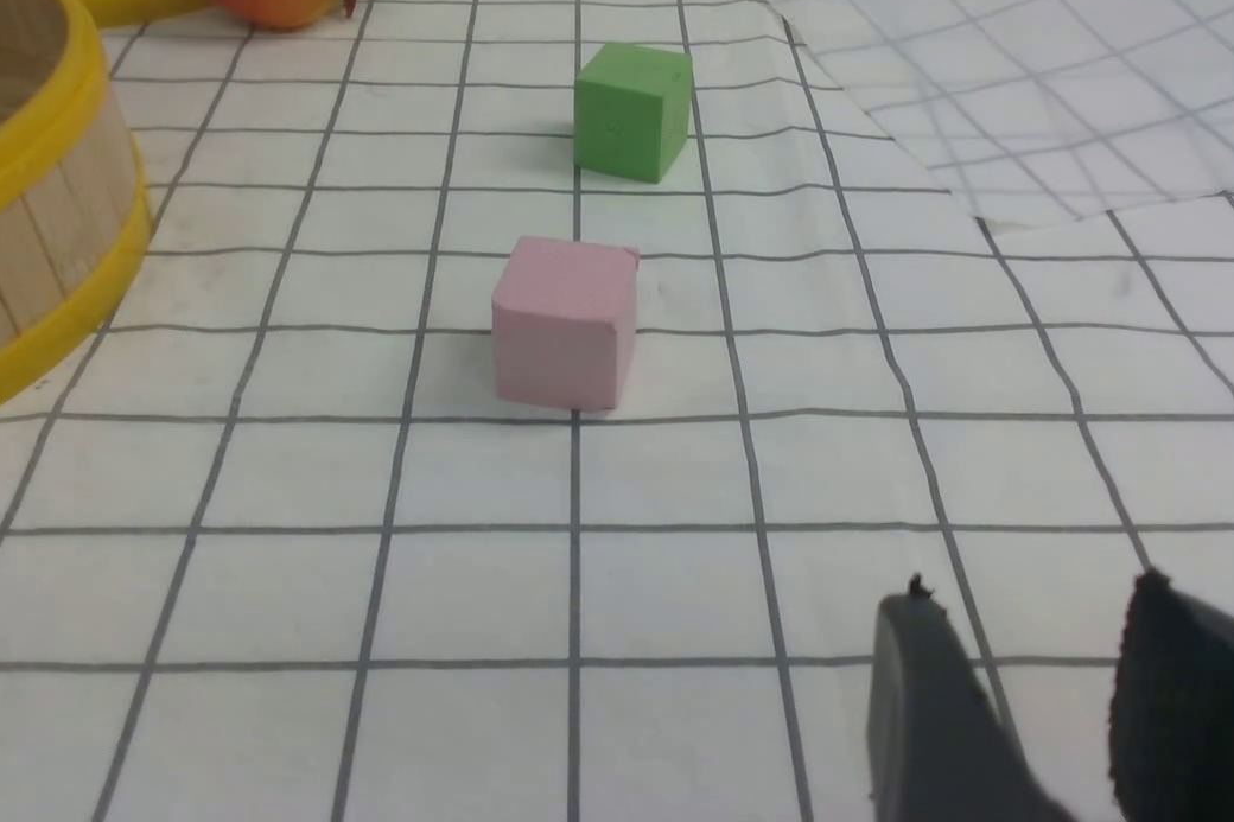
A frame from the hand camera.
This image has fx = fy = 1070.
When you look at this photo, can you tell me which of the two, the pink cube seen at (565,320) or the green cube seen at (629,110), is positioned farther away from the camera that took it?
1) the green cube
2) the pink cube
1

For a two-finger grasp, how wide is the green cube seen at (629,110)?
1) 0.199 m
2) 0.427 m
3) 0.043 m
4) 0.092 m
3

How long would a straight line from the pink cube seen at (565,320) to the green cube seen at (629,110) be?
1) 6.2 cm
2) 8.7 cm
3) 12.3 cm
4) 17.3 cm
3

